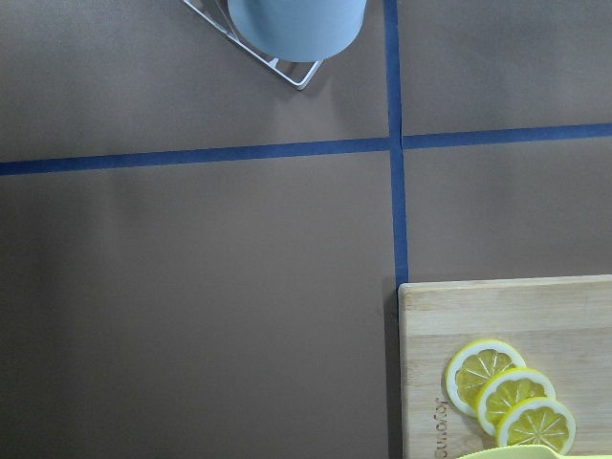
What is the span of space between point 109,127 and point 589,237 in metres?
0.368

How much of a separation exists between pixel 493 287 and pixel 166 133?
26.6cm

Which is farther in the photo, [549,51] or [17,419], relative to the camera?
[17,419]

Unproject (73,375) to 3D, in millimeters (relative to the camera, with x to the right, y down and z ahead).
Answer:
(-183, 113, 349)

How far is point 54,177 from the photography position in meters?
0.338

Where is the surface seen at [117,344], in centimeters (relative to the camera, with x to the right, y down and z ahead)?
(-14.7, 8.8, 34.6)

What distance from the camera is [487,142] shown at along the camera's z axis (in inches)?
12.88

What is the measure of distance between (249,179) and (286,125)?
0.049 meters

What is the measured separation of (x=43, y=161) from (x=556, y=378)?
41.5cm

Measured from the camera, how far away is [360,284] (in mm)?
337

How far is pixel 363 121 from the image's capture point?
0.328 meters

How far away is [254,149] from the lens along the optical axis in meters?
0.333

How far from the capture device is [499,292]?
0.320 metres

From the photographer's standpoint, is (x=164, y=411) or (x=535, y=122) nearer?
(x=535, y=122)

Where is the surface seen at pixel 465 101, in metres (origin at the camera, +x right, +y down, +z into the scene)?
(0.116, -0.095, 0.325)

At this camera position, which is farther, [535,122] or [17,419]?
[17,419]

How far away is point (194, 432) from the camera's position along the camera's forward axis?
0.349 m

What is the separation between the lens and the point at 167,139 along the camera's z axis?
334 mm

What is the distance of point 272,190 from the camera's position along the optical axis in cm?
33.4

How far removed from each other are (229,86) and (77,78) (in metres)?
0.115
